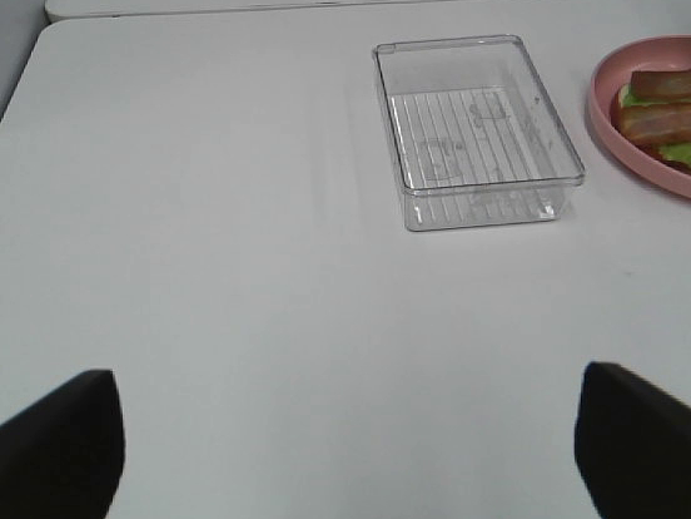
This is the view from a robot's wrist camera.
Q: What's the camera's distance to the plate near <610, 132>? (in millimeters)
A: 512 mm
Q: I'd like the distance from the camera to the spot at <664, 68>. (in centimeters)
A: 59.1 cm
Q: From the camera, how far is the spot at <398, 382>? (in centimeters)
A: 39.5 cm
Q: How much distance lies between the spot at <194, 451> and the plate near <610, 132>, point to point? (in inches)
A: 15.9 in
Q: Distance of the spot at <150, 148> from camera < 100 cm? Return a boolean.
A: True
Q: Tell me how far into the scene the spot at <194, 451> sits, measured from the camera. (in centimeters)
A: 36.8 cm
